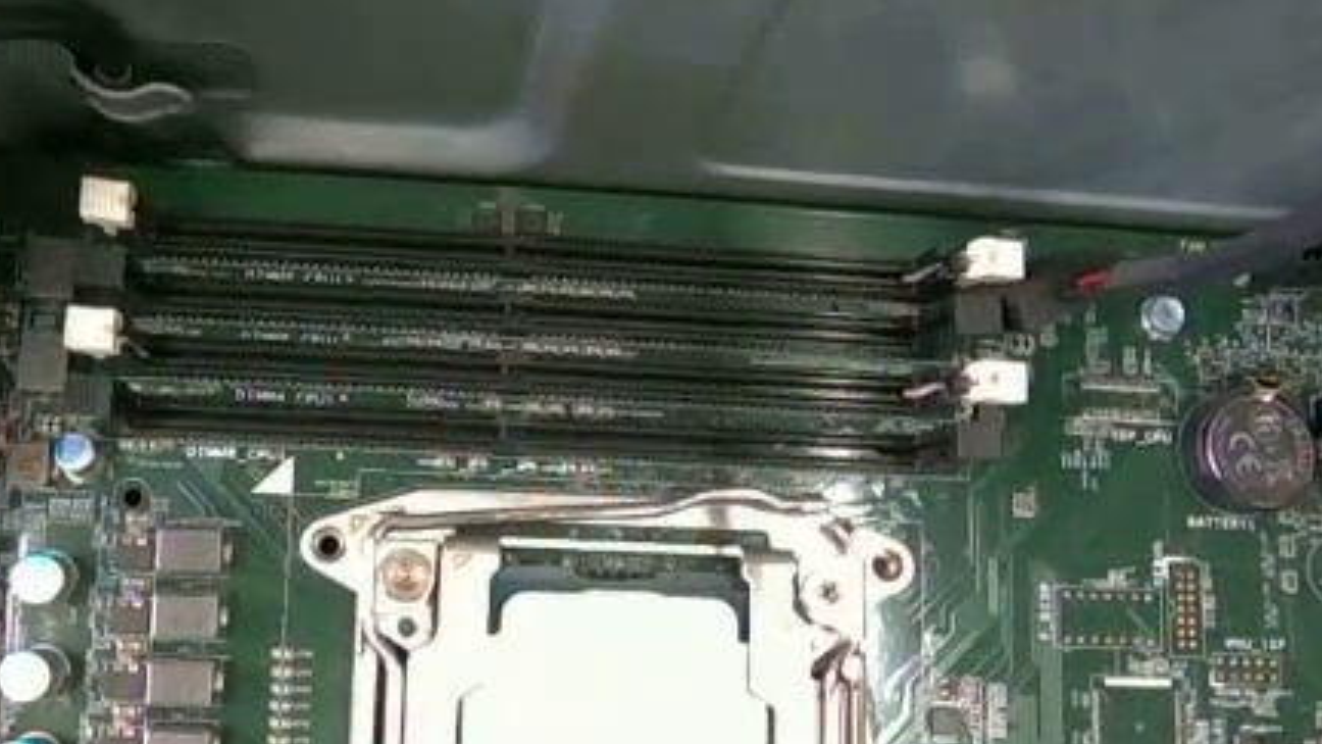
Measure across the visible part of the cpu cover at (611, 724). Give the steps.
Real size ≈ 8.3 cm
Edges: (348, 722), (863, 727)
Apparent size = sqrt((863 - 348)^2 + (727 - 722)^2) = 515 px
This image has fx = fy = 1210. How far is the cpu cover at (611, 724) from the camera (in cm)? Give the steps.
Distance = focal length * real size / apparent size = 1210 * 8.3 / 515 = 19.5 cm
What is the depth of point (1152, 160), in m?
0.194
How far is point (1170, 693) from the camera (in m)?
0.208
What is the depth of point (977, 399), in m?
0.194
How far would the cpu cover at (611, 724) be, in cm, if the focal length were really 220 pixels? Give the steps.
Distance = focal length * real size / apparent size = 220 * 8.3 / 515 = 3.5 cm
